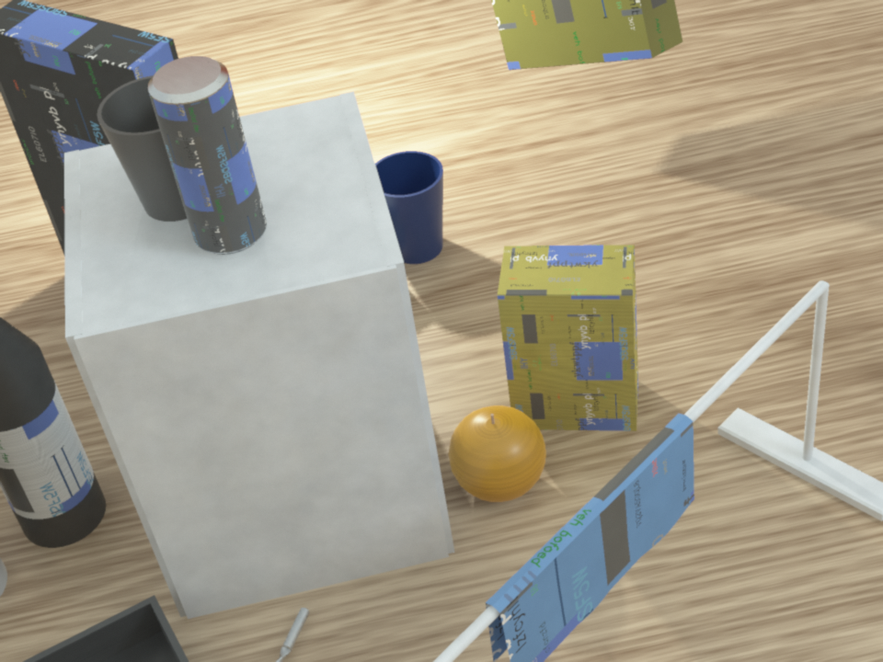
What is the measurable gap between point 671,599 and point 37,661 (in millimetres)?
501

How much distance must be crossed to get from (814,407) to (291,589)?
45.4 cm

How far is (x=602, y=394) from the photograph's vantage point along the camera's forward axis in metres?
1.217

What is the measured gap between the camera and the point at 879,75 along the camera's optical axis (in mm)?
1597

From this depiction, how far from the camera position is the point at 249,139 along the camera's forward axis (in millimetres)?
1083

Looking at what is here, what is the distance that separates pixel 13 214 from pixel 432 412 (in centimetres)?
60.6

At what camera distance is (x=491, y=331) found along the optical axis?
1361 millimetres

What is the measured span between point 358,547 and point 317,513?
58mm

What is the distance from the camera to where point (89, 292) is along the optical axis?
968 mm

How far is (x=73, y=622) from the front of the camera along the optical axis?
1163mm

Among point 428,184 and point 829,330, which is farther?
point 428,184

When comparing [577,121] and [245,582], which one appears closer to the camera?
[245,582]

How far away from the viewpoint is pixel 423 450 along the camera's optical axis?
3.525 ft

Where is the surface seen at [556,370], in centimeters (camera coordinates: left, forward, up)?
(-9.9, 120.4, -3.4)

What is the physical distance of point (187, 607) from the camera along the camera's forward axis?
114.1 cm

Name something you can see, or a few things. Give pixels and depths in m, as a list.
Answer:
- can (208,154): 0.919 m

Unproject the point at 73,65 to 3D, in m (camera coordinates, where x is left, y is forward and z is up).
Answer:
(0.327, 1.239, 0.236)

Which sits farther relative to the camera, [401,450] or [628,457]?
[628,457]
